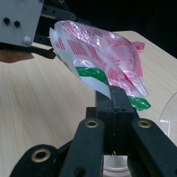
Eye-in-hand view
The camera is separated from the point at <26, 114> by 295 millimetres.
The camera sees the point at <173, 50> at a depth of 1499 millimetres.
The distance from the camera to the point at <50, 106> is 317 millimetres.
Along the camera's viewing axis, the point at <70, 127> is 288 millimetres out.
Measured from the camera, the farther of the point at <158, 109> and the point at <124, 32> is the point at <124, 32>.
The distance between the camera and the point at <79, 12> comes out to 1292 millimetres.
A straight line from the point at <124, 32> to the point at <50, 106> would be 500 millimetres long.
